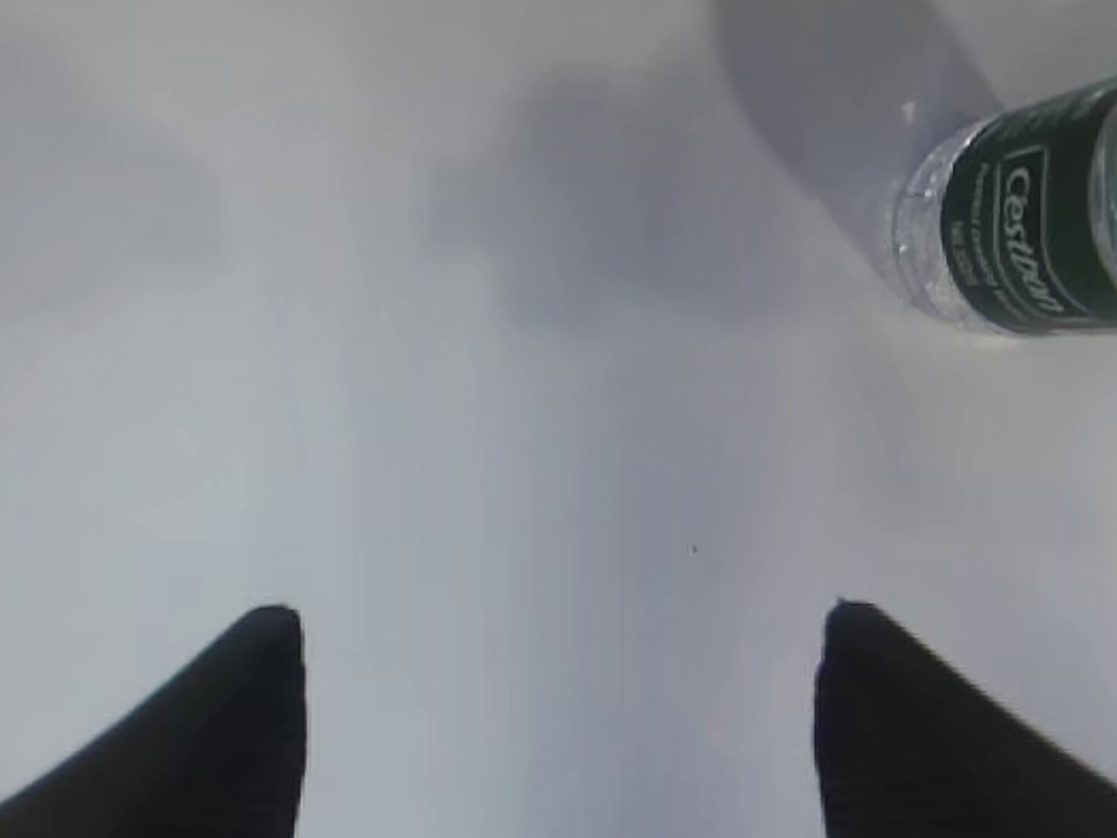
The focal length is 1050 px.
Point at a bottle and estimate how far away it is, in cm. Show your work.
Location: (1066, 216)
Edges: (1054, 99), (1054, 333)
Apparent size = 333 - 99 = 234 px
Real size ~ 5.5 cm
Depth = focal length * real size / apparent size = 1050 * 5.5 / 234 = 24.7 cm
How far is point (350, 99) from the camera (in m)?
0.264
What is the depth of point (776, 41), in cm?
28.7
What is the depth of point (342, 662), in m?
0.269
